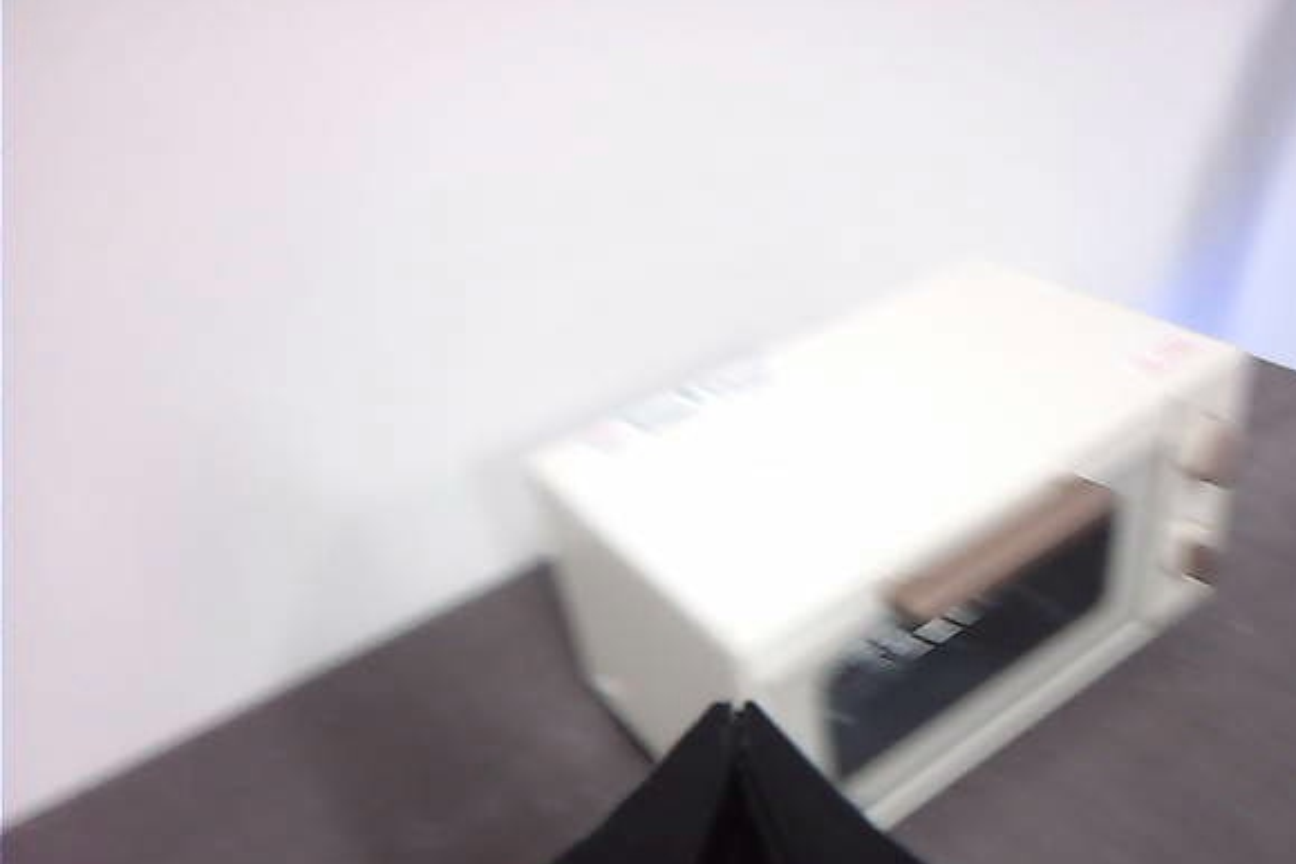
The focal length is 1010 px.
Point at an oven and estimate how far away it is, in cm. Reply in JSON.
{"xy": [739, 464], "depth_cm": 53.6}
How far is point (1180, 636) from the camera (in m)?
0.683
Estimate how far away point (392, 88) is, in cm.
60.8
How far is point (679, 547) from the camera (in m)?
0.489
